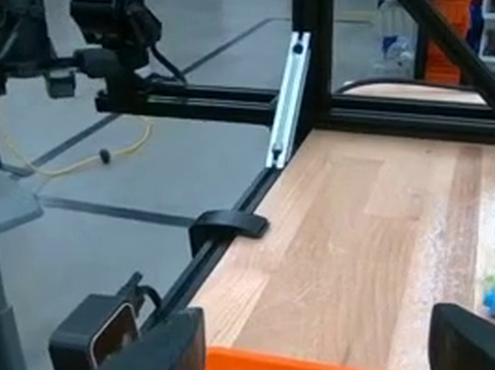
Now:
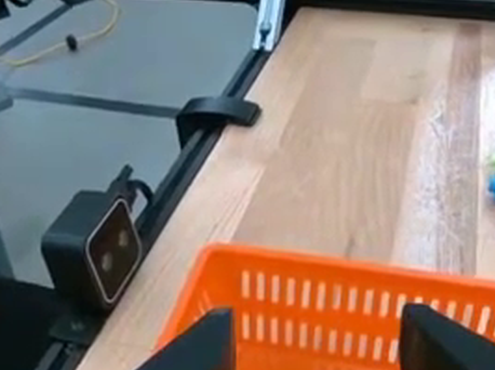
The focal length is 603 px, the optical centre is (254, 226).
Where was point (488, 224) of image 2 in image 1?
hidden
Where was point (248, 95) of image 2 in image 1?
[258, 210]
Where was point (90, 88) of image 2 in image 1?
[119, 199]
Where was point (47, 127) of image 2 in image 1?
[75, 235]
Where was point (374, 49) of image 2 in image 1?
[380, 169]
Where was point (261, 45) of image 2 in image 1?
[273, 163]
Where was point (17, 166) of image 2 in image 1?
[43, 271]
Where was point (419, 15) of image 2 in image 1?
[423, 139]
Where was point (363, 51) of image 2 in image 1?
[369, 171]
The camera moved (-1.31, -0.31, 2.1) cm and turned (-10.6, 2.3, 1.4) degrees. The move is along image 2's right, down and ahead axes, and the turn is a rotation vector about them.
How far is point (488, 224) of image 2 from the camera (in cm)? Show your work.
Match in image 1: hidden, so can't triangulate
Estimated depth ≈ 36.3 cm
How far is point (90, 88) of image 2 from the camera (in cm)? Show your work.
Match in image 1: (119, 199)
Lens distortion: small
With the camera's turn undone = (119, 199) rotated by (10.6, -2.3, -1.4) degrees = (87, 88)
Shift in x = 87 - 90 = -3 px, too small to triangulate
Estimated depth ≈ 228.9 cm
